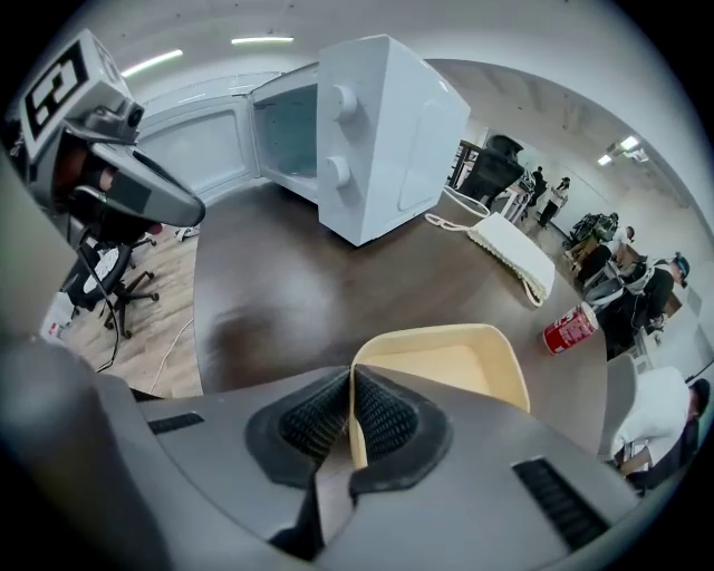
Compute the depth of the point at (x=269, y=269) in camera coordinates. Report lengths in cm. Just the number. 22
Compute the depth of the food container @ (x=446, y=361) in camera coordinates. Report lengths in cm. Just the number. 15
Compute the depth of the point at (x=440, y=298) in camera coordinates. Report lengths in cm. Just the number. 22
Compute the depth of the open microwave @ (x=378, y=135) in camera coordinates. Report lengths in cm. Just the number. 13
Compute the depth of the point at (x=339, y=230) in camera coordinates. Report lengths in cm. Just the number. 24
Compute the depth of the point at (x=489, y=173) in camera coordinates. Report lengths in cm. Just the number. 94
